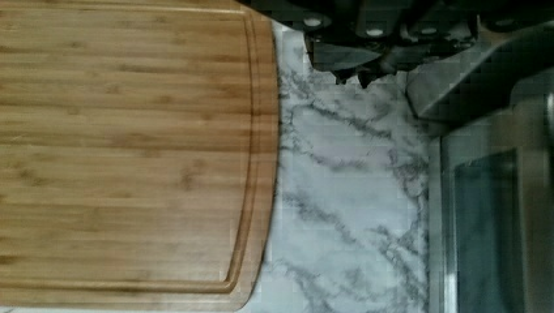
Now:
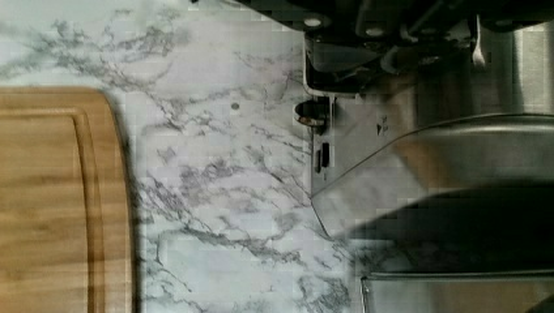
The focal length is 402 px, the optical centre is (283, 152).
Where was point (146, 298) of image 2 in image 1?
[283, 147]
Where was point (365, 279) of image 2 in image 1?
[442, 137]
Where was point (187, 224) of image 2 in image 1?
[312, 102]
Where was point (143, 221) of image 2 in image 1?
[282, 96]
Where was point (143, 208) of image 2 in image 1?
[283, 87]
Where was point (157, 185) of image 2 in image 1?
[293, 73]
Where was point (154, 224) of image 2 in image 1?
[290, 100]
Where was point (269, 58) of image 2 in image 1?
out of view
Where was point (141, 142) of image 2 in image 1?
[285, 42]
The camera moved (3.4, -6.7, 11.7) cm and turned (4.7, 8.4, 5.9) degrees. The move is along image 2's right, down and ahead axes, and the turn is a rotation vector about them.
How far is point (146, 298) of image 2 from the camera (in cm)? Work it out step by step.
Match in image 1: (283, 147)
Lens distortion: small
Without the rotation = (283, 147) rotated by (-4.7, -8.4, -5.9) degrees = (225, 183)
Parallax in y = 183 − 298 = -115 px
Pixels from centre = 183 − 152 = 31 px
Depth = (focal length × move down − pixels from centre × move ahead) / parallax = (402 × (-6.7) − 31 × 11.7) / (-115) = (-2693.4 − 362.7) / (-115) = -3056.1 / (-115) = 26.6 cm
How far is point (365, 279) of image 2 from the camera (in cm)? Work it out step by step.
Match in image 1: (442, 137)
Lens distortion: small
Without the rotation = (442, 137) rotated by (-4.7, -8.4, -5.9) degrees = (376, 157)
Parallax in y = 157 − 279 = -122 px
Pixels from centre = 157 − 152 = 5 px
Depth = (focal length × move down − pixels from centre × move ahead) / parallax = (402 × (-6.7) − 5 × 11.7) / (-122) = (-2693.4 − 58.5) / (-122) = -2751.9 / (-122) = 22.6 cm
